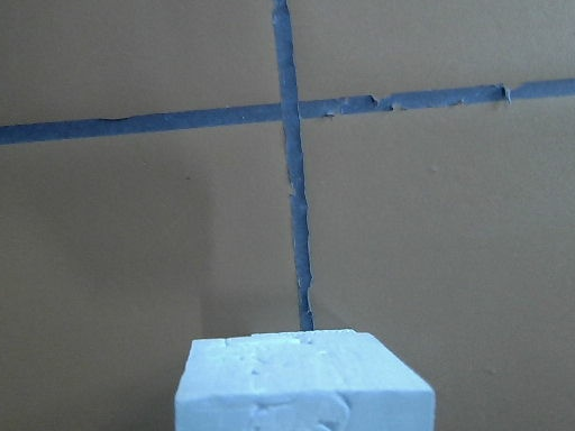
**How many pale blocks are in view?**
One

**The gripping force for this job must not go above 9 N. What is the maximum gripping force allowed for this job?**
9 N

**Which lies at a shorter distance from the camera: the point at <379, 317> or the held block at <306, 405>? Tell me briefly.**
The held block at <306, 405>, I think.

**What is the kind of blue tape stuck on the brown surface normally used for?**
It is normally used for masking or marking off areas.

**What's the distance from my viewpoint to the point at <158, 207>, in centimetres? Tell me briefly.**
28.7 cm from the camera.

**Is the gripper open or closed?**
No gripper fingers can be seen, so the photo doesn't show whether it is open or closed.

